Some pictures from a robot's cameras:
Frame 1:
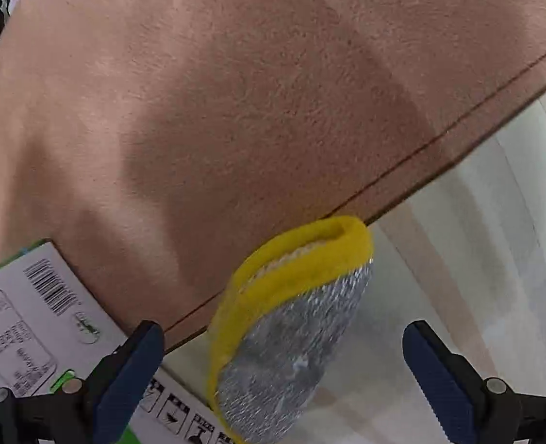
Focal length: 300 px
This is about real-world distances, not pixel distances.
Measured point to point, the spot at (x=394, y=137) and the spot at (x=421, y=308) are 2.2 inches apart.
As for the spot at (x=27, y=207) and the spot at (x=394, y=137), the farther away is the spot at (x=27, y=207).
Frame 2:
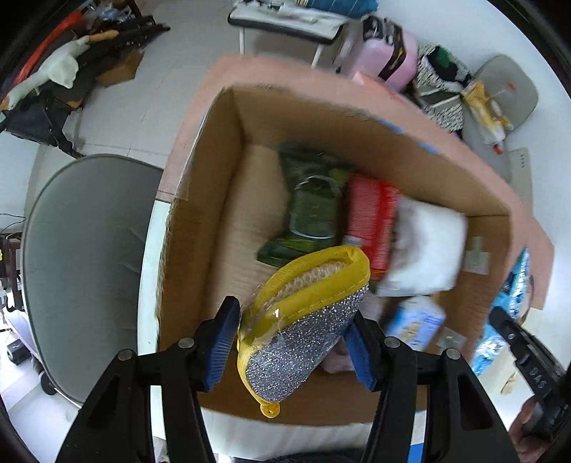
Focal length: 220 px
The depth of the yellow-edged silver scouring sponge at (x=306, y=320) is 3.6 inches.
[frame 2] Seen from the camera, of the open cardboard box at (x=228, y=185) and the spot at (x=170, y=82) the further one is the spot at (x=170, y=82).
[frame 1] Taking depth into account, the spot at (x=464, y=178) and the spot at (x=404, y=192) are 0.8 inches apart.
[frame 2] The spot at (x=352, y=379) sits 8.4 inches from the camera.
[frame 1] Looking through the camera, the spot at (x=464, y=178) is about 2.9 inches away.
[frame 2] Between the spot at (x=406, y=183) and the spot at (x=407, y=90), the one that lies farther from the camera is the spot at (x=407, y=90).
